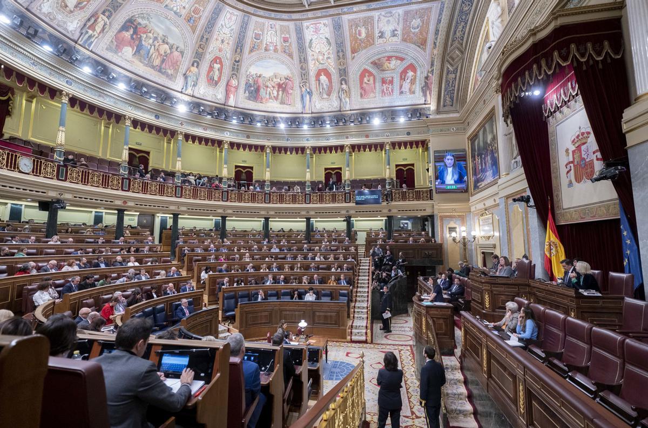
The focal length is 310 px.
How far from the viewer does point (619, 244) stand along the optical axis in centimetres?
583

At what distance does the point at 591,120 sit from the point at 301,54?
1692cm

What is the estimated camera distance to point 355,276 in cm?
1209

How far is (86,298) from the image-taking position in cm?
636

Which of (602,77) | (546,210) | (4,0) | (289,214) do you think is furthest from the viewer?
(289,214)

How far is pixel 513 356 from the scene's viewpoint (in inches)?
122

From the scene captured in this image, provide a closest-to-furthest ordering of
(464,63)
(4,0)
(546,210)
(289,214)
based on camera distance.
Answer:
(546,210) → (4,0) → (464,63) → (289,214)

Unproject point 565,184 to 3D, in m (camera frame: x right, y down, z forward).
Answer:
(5.53, -0.67, 7.14)

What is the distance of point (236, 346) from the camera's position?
291 centimetres

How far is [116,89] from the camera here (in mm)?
14430

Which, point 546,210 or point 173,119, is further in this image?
point 173,119

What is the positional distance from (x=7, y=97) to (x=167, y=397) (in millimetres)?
16407

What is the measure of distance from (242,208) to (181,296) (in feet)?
34.9

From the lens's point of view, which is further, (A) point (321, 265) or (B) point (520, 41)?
(A) point (321, 265)

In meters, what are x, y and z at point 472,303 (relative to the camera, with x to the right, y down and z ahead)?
(3.48, 2.09, 7.32)

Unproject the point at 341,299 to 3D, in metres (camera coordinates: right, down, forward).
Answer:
(0.53, 2.58, 9.38)

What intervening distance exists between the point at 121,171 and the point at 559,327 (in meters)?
16.5

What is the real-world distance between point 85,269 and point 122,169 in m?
8.19

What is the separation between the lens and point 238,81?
1897 cm

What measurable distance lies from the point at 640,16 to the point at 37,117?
753 inches

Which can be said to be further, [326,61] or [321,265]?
[326,61]

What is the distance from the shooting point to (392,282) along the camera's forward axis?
11492mm

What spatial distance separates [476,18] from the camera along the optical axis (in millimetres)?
13555
